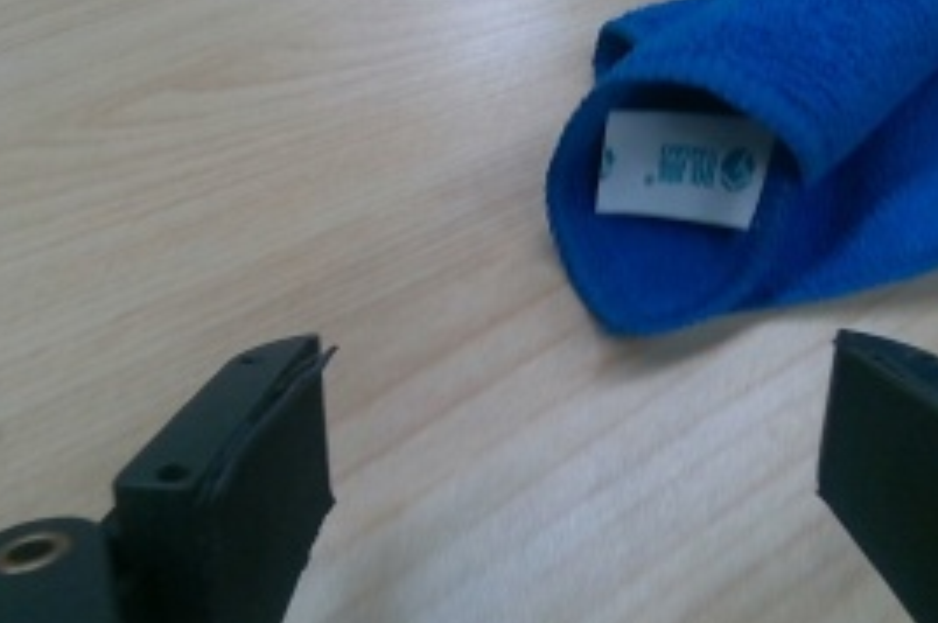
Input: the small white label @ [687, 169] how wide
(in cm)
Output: 2.1 cm
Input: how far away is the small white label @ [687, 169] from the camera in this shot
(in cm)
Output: I'd estimate 14.6 cm.
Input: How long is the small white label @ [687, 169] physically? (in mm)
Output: I make the small white label @ [687, 169] about 30 mm.
